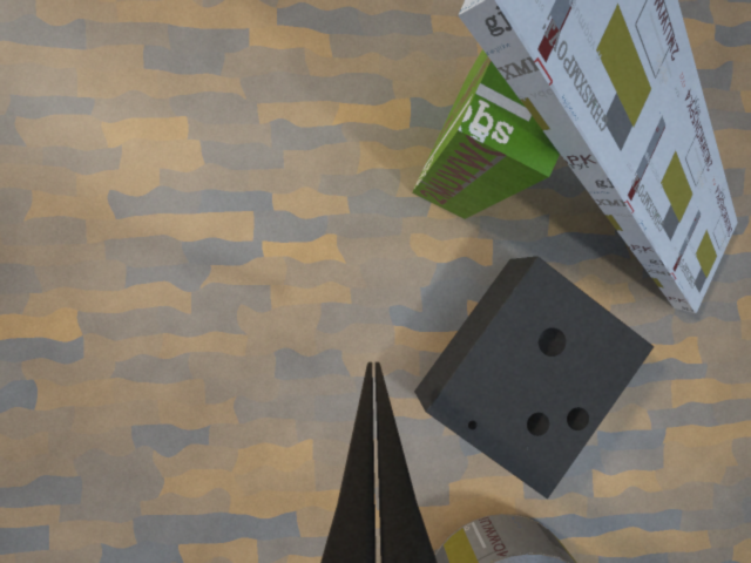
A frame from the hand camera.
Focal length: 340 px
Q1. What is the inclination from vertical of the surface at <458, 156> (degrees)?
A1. 0°

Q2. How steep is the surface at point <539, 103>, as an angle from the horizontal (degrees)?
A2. 90°

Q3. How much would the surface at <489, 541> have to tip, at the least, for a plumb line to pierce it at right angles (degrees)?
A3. 90°

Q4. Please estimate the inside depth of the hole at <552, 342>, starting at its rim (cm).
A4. 0.9cm

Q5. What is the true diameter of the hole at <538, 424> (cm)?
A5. 1.1cm

